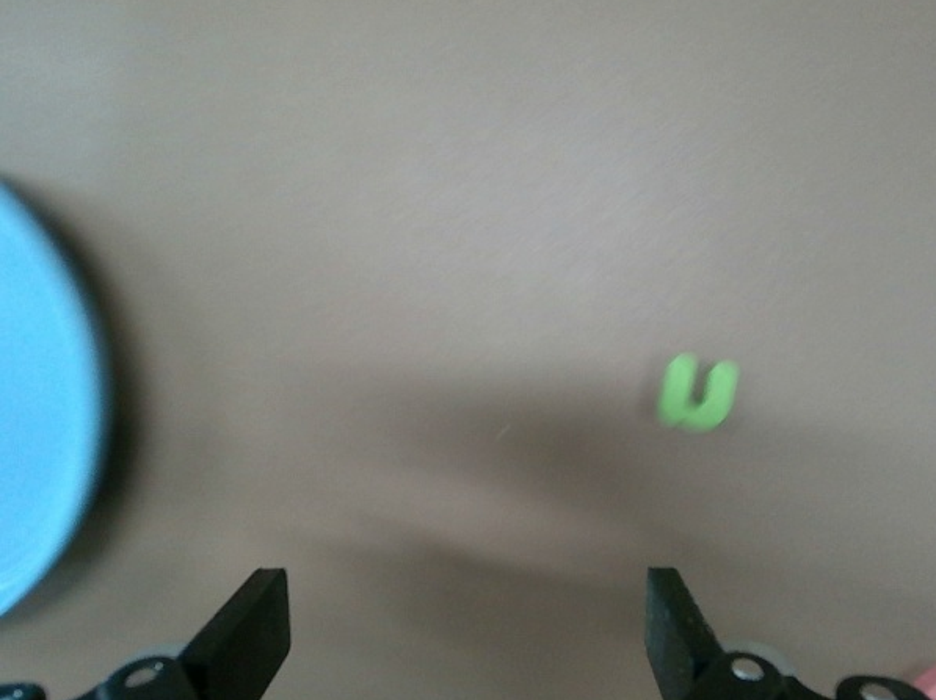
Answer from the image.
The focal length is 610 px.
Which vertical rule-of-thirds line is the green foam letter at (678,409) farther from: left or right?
left
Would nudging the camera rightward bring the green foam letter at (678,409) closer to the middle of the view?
yes
